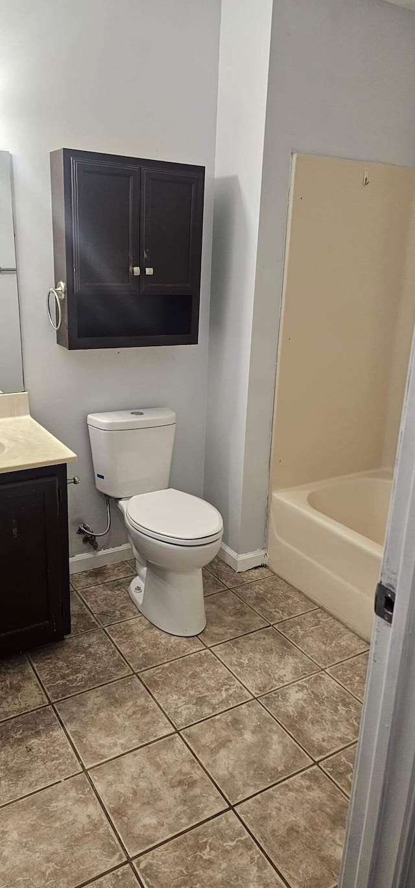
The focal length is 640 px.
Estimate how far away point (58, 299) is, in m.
2.428
